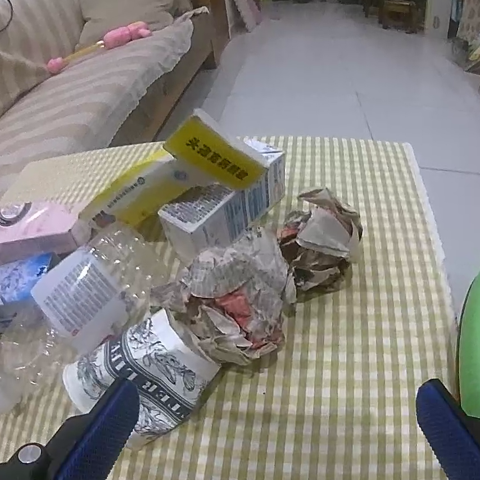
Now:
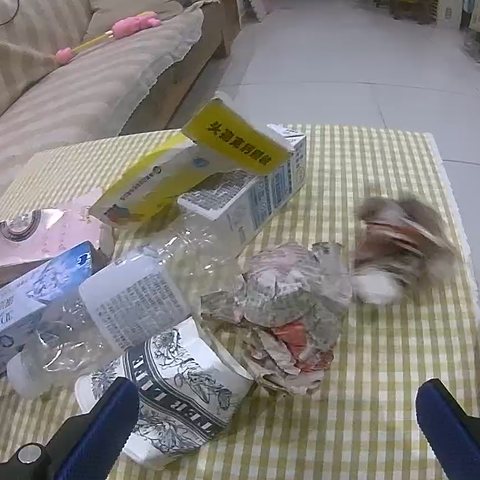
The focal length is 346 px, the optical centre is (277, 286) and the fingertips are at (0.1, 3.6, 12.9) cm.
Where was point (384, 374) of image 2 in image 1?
[359, 373]
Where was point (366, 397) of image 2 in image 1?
[342, 394]
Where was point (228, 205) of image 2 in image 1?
[204, 219]
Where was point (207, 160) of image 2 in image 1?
[186, 174]
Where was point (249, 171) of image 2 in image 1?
[226, 186]
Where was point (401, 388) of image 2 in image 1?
[375, 385]
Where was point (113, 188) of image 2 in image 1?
[102, 195]
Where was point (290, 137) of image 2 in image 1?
[267, 153]
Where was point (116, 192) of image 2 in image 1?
[104, 200]
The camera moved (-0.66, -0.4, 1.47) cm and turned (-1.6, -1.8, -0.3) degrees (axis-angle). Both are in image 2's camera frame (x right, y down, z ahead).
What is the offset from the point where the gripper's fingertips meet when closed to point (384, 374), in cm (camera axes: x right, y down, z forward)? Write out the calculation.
In image 1: (359, 373)
Lens distortion: too large to triangulate
Estimated depth ≈ 20.0 cm
Right of the camera ≈ 6.6 cm
Down from the camera ≈ 5.4 cm
Offset = (right, down, depth) - fingertips = (6.6, 5.4, 20.0) - (0.1, 3.6, 12.9) = (6.5, 1.8, 7.1) cm
Between the fingers? no
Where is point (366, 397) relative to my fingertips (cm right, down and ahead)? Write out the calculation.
In image 1: (342, 394)
Lens distortion: too large to triangulate
Estimated depth ≈ 19.4 cm
Right of the camera ≈ 5.3 cm
Down from the camera ≈ 6.6 cm
Offset = (right, down, depth) - fingertips = (5.3, 6.6, 19.4) - (0.1, 3.6, 12.9) = (5.2, 3.0, 6.5) cm
Between the fingers? no
